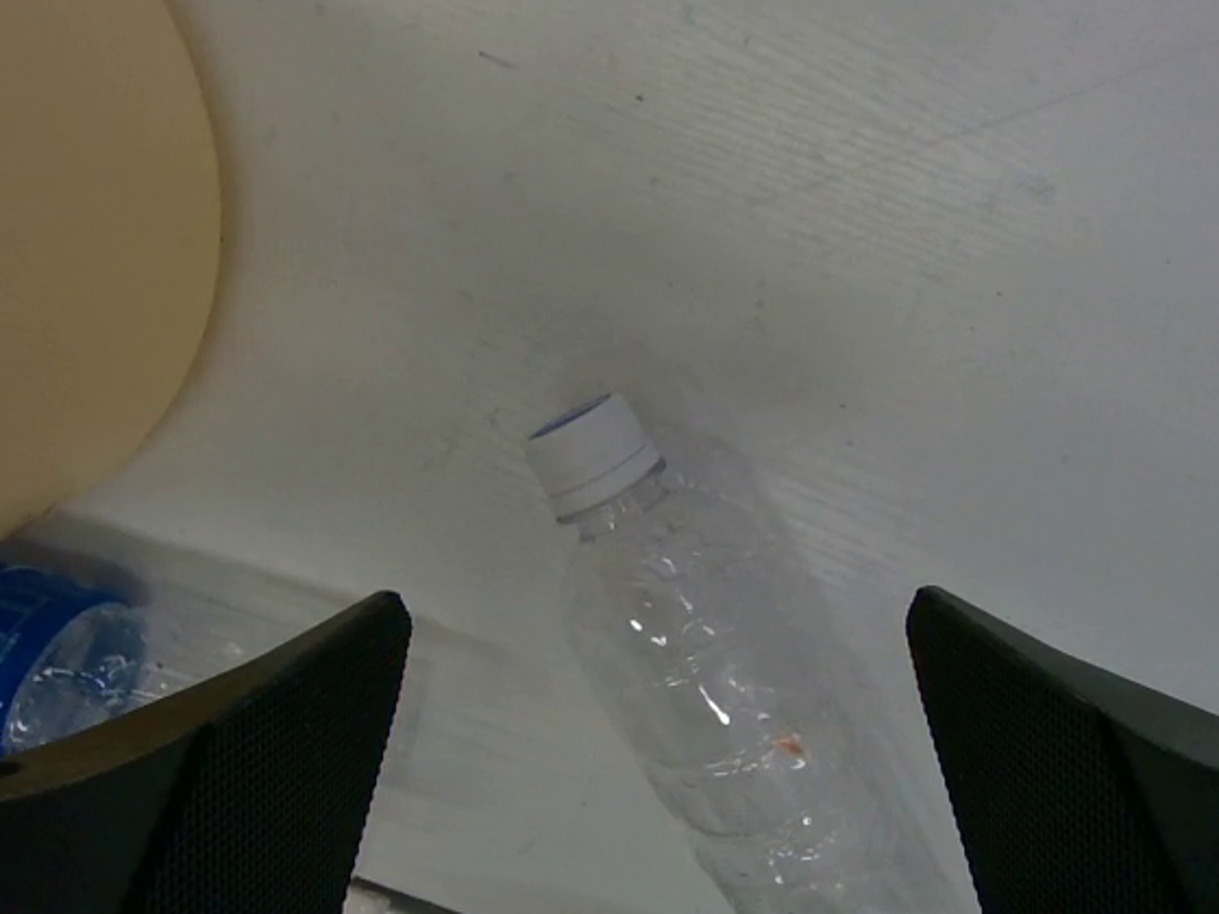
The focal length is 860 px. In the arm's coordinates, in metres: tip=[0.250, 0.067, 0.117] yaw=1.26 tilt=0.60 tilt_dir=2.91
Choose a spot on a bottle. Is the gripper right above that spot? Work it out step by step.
Bottle: pixel (695, 649)
Spot straight below the gripper: (681, 434)
Offset right in the image ≈ 0.005 m
Offset up in the image ≈ -0.070 m
Image right, in the arm's axes = (cos(yaw), sin(yaw)) = (cos(1.26), sin(1.26)) = (0.306, 0.952)
Image up, in the arm's axes = (-sin(yaw), cos(yaw)) = (-0.952, 0.306)
Move = offset right × image right + offset up × image up = 0.005 × (0.306, 0.952) + (-0.070) × (-0.952, 0.306) = (0.068, -0.017) m
Goal = tip + move = (0.250, 0.067) + (0.068, -0.017) = (0.318, 0.050) m
Length of the move = √(0.068² + (-0.017)²) = 0.070 m
Lined up (within 0.02 m)? 0.070 ≥ 0.02, so no
